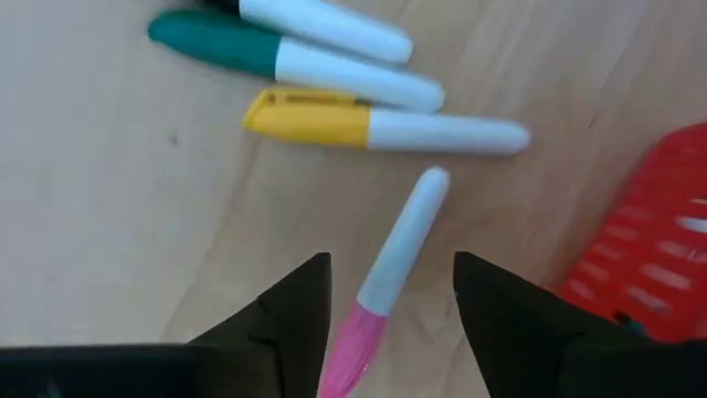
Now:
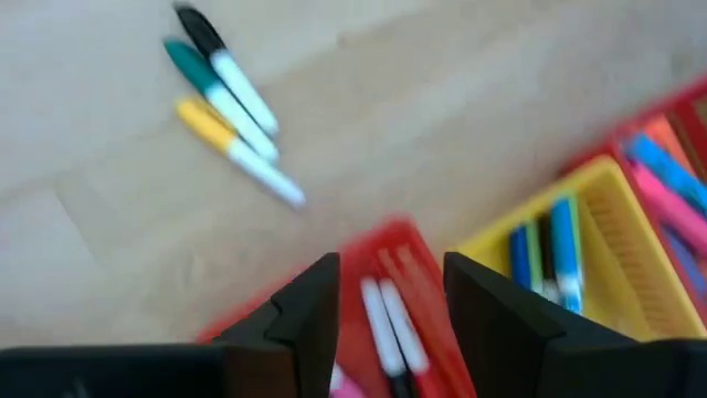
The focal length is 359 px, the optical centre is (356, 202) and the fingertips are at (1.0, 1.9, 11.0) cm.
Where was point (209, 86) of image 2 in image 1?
[272, 57]
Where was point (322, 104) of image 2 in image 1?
out of view
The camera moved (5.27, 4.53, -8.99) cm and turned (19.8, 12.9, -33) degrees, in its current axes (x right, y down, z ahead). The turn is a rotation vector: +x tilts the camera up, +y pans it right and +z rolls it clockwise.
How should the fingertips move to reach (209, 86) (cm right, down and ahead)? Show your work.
Same point in image 1: (272, 57)
Lens distortion: small
Without the rotation = (272, 57) rotated by (-19.8, -12.9, 33) degrees = (255, 135)
Shift in y = 135 - 86 = 49 px
Pixels from centre = 135 - 202 = -67 px
Depth = (focal length * move down - pixels from centre * move ahead) / shift = (359 * 4.53 - (-67) * (-8.99)) / 49 = (1626.27 - 602.33) / 49 = 1023.94 / 49 = 20.9 cm
Right of the camera = (x - centre x) * depth / focal length = (209 - 356) * 20.9 / 359 = -8.6 cm
Down from the camera = (y - centre y) * depth / focal length = (86 - 202) * 20.9 / 359 = -6.8 cm
Offset = (right, down, depth) - fingertips = (-8.6, -6.8, 20.9) - (1.0, 1.9, 11.0) = (-9.6, -8.7, 9.9) cm
If I closed now, would that point be between the fingertips? no
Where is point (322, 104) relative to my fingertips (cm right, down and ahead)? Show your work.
Same point in image 1: out of view, so can't triangulate
Estimated depth ≈ 23.2 cm
Right of the camera = (x - centre x) * depth / focal length = (322 - 356) * 23.2 / 359 = -2.2 cm
Down from the camera = (y - centre y) * depth / focal length = (104 - 202) * 23.2 / 359 = -6.3 cm
Offset = (right, down, depth) - fingertips = (-2.2, -6.3, 23.2) - (1.0, 1.9, 11.0) = (-3.2, -8.2, 12.2) cm
If I closed now, would that point be between the fingertips? no
